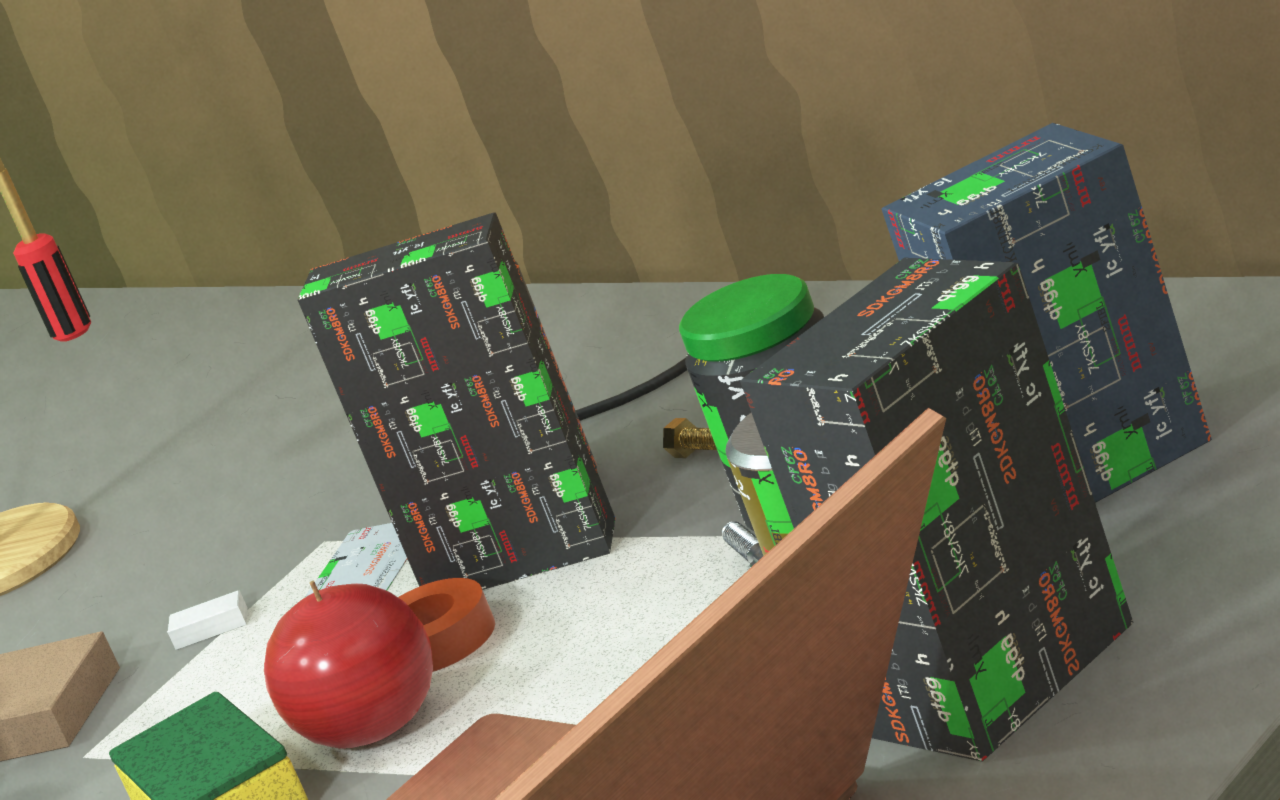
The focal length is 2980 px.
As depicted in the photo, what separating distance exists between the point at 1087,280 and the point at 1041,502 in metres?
0.164

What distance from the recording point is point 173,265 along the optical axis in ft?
7.791

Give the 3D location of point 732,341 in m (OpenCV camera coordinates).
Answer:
(0.044, -0.028, 1.423)

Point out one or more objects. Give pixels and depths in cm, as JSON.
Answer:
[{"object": "block", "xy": [207, 620], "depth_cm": 159.9}, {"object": "screwdriver", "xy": [45, 272], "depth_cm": 169.7}]

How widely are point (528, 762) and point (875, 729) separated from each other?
165 millimetres

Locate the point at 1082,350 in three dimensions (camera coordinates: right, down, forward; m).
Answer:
(0.204, -0.023, 1.371)

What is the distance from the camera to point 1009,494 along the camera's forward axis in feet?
4.014

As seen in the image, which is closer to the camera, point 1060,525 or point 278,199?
point 1060,525

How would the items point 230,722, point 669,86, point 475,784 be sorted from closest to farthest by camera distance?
1. point 475,784
2. point 230,722
3. point 669,86

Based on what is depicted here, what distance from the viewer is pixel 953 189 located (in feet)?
4.506

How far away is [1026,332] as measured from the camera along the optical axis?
4.014ft

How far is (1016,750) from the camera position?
4.014ft

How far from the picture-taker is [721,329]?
1429 millimetres

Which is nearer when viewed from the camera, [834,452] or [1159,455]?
[834,452]

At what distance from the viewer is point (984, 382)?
3.965ft

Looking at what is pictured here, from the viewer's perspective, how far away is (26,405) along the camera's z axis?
6.787 feet

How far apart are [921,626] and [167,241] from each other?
127.5cm

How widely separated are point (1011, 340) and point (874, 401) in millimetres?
83
